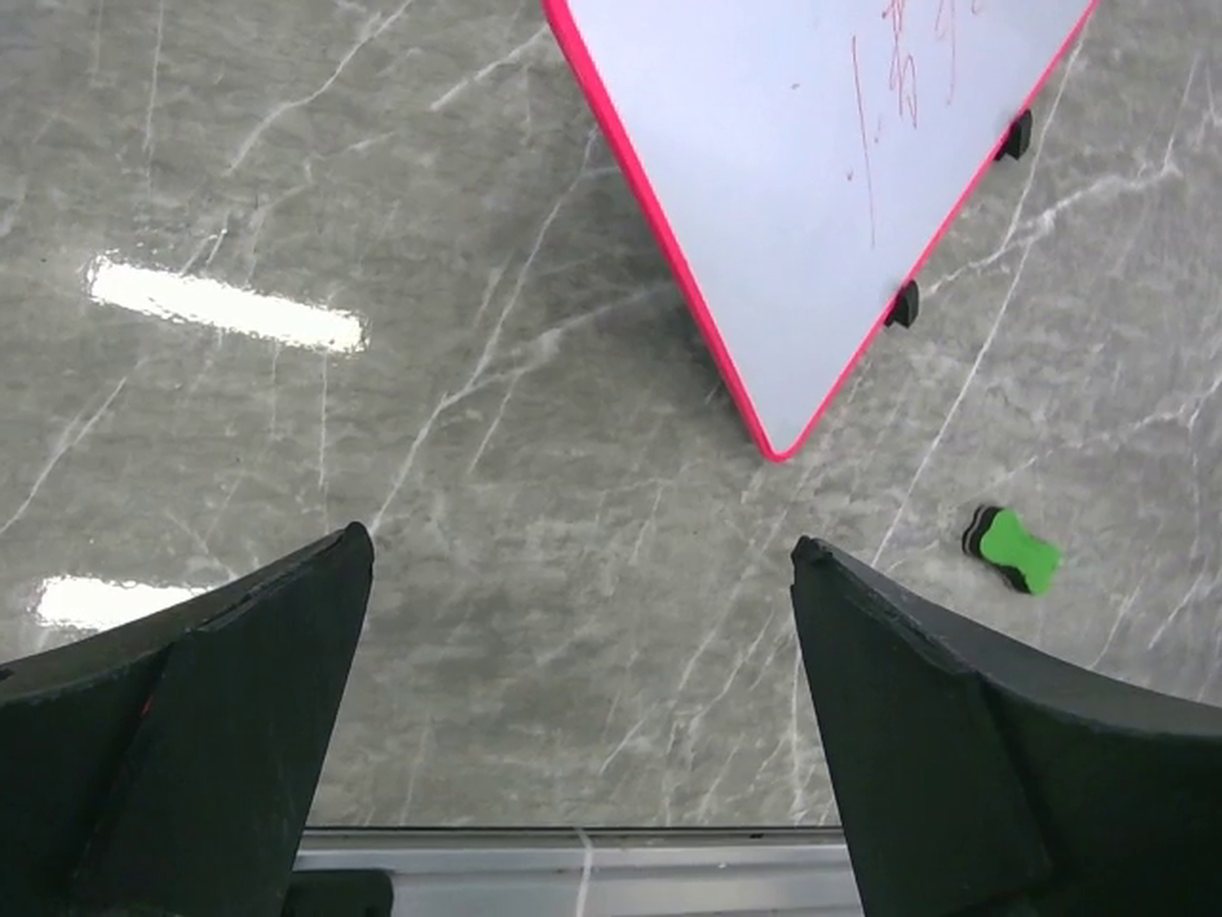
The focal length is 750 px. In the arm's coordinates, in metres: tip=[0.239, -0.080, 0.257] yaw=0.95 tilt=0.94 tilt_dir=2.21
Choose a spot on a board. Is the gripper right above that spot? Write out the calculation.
Board: pixel (799, 142)
Spot straight below the gripper: (413, 496)
Error right in the image: about 0.139 m
Error up in the image: about 0.153 m
Image right, in the arm's axes = (cos(yaw), sin(yaw)) = (cos(0.95), sin(0.95)) = (0.582, 0.813)
Image up, in the arm's axes = (-sin(yaw), cos(yaw)) = (-0.813, 0.582)
Move = error right * image right + error up * image up = 0.139 * (0.582, 0.813) + 0.153 * (-0.813, 0.582) = (-0.043, 0.202) m
New position = tip + move = (0.239, -0.080) + (-0.043, 0.202) = (0.196, 0.122) m
Distance to move = sqrt((-0.043)^2 + 0.202^2) = 0.207 m
Lined up (within 0.02 m)? 0.207 >= 0.02, so no
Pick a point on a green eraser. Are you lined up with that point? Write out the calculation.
Green eraser: pixel (999, 539)
Spot straight below the gripper: (413, 496)
Error right in the image: about 0.376 m
Error up in the image: about -0.030 m
Image right, in the arm's axes = (cos(yaw), sin(yaw)) = (cos(0.95), sin(0.95)) = (0.582, 0.813)
Image up, in the arm's axes = (-sin(yaw), cos(yaw)) = (-0.813, 0.582)
Move = error right * image right + error up * image up = 0.376 * (0.582, 0.813) + (-0.030) * (-0.813, 0.582) = (0.243, 0.288) m
New position = tip + move = (0.239, -0.080) + (0.243, 0.288) = (0.482, 0.208) m
Distance to move = sqrt(0.243^2 + 0.288^2) = 0.377 m
Lined up (within 0.02 m)? 0.377 >= 0.02, so no
